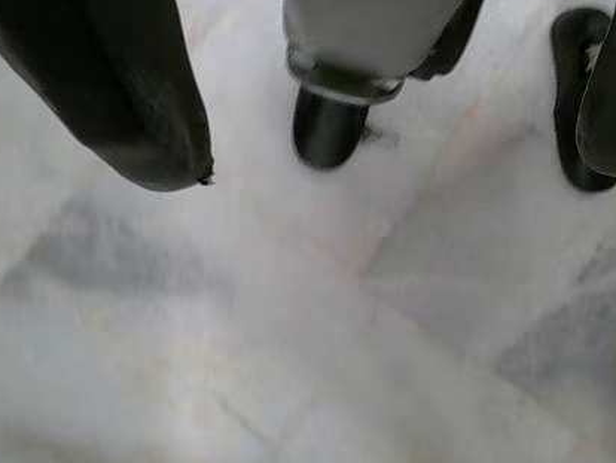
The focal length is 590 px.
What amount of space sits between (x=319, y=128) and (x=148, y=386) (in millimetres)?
298

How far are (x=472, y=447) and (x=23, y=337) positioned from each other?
457 millimetres

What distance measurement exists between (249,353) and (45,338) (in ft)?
0.634

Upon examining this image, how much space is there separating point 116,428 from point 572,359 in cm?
46.4

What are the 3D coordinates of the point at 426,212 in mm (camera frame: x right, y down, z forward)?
(120, -20, 593)

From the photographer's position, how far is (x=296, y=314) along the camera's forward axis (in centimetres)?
59.6

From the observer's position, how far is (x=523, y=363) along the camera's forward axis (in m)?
0.603

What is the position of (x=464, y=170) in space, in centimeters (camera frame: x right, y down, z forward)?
(15.9, -6.2, 59.0)

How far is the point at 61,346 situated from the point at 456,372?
0.388 meters

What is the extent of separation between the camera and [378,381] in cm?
60.0

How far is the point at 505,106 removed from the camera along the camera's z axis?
58.5cm

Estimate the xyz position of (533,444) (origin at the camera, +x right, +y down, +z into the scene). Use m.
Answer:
(0.236, 0.223, 0.606)

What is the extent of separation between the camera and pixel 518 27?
1.909ft

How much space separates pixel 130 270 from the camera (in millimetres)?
592

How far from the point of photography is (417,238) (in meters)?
0.595

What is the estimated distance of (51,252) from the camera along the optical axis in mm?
591

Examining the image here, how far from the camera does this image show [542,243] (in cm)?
59.9

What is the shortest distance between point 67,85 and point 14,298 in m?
0.585
